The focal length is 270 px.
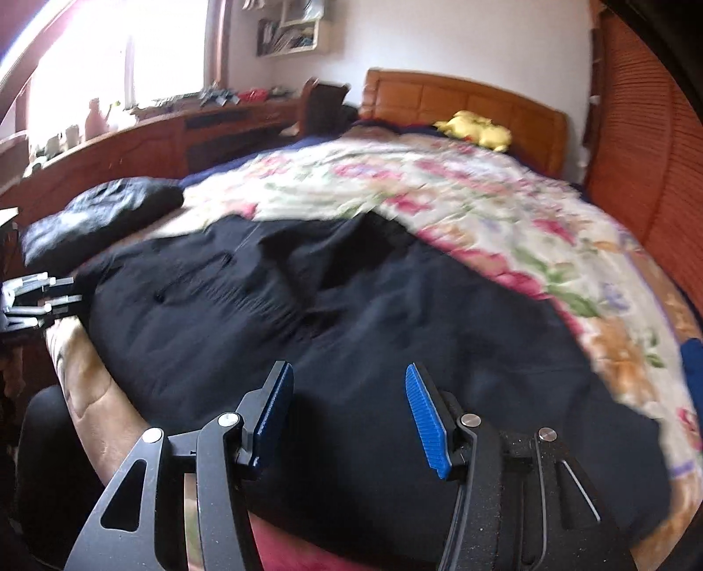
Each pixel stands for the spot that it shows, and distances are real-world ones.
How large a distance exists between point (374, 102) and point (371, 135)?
52.1 cm

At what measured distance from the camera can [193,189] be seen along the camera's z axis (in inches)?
21.20

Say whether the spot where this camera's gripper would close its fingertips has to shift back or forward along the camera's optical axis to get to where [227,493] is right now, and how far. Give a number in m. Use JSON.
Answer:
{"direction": "back", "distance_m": 0.084}

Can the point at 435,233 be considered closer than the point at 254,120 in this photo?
Yes

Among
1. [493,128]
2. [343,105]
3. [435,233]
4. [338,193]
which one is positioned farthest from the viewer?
[343,105]

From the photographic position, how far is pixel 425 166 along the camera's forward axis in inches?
33.23

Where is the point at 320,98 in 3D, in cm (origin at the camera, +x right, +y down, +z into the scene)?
(-15.7, -105.7, 113.3)

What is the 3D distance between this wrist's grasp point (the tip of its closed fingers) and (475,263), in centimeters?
27.2

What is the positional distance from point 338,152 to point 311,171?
13.91 inches

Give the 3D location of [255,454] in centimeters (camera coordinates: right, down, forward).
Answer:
(-2.7, 4.4, 6.4)

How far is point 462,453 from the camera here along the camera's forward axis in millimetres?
64

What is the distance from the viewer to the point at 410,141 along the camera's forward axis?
1.292m

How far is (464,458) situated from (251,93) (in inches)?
83.32

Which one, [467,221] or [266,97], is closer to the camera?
[467,221]

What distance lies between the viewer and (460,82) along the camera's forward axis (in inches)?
49.97

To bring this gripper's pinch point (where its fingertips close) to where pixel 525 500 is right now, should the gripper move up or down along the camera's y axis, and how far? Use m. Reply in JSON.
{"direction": "down", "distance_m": 0.018}

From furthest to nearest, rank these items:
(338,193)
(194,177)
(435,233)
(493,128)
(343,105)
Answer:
(343,105)
(493,128)
(194,177)
(338,193)
(435,233)

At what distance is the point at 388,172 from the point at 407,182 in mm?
100

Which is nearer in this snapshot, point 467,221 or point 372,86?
point 467,221

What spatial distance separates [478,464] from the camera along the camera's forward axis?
0.179 feet

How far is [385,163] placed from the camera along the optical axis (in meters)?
0.795

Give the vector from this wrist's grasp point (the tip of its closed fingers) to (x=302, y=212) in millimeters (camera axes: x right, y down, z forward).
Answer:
(-77, -176, 287)

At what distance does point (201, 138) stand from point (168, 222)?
1.074 metres

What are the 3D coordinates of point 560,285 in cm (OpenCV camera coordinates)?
(31.1, -2.0, 31.1)

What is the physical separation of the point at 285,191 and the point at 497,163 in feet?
4.069

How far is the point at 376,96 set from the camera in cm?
152.4

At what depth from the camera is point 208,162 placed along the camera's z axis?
4.043 ft
